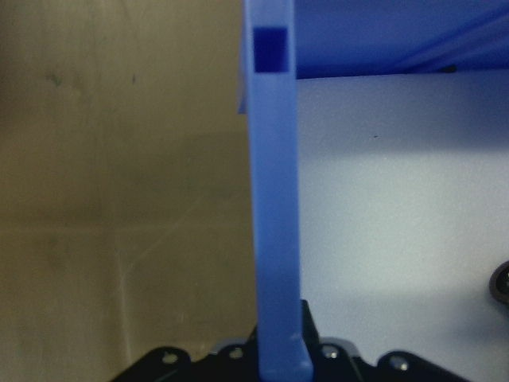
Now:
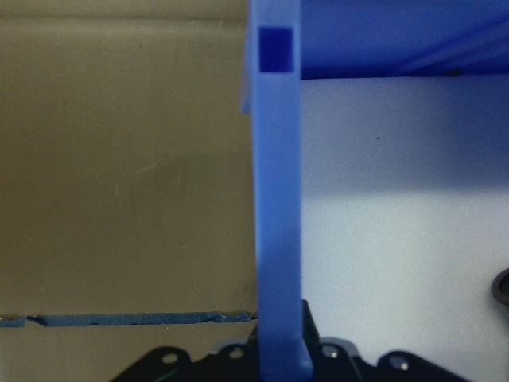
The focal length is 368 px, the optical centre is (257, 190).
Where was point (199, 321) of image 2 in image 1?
out of view
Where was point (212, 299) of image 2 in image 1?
out of view
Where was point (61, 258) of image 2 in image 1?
out of view
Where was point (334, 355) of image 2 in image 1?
on the gripper
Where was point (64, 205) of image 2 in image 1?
out of view
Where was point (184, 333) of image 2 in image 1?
out of view
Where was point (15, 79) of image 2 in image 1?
out of view
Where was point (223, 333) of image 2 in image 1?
on the gripper
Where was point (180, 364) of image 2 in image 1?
on the gripper
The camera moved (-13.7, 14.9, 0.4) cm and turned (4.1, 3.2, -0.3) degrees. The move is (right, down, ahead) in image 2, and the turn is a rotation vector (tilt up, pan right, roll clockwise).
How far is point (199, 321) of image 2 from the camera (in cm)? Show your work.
Same point in image 1: out of view, so can't triangulate
Estimated depth ≈ 32.1 cm
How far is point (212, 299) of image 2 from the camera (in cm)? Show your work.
Same point in image 1: out of view, so can't triangulate
Estimated depth ≈ 32.0 cm
